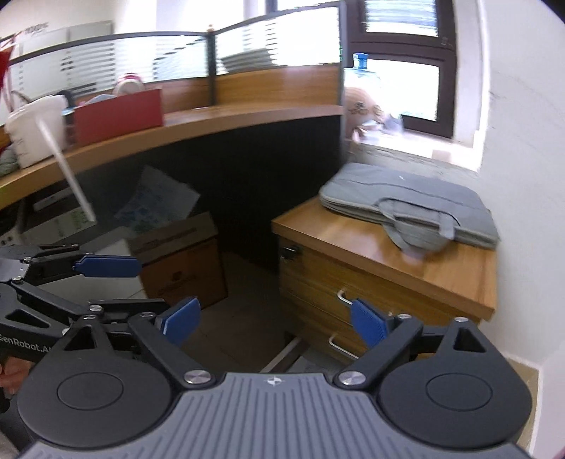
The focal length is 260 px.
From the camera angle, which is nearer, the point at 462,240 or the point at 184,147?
the point at 462,240

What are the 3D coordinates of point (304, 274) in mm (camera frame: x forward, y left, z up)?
(479, -56, -70)

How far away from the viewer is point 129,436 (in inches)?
1.32

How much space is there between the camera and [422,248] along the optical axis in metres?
0.356

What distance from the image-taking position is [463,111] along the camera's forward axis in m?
1.001

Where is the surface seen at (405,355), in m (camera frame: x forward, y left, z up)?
(0.070, -0.042, -0.038)

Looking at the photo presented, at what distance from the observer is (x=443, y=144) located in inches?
34.98

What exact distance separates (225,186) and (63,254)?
3.416 ft

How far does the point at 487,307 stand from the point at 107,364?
1.359ft

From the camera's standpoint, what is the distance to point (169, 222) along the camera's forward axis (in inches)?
35.07

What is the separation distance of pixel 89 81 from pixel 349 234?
0.937 m

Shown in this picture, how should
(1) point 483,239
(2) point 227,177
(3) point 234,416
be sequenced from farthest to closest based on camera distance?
(2) point 227,177, (1) point 483,239, (3) point 234,416

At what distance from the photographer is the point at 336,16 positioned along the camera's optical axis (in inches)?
21.04

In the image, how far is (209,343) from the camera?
885 mm

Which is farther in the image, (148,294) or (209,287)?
(209,287)

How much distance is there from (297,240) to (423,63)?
1373 mm

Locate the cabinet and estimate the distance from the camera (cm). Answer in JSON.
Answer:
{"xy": [370, 282], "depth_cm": 38.9}

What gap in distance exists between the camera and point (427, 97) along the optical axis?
1.134 m
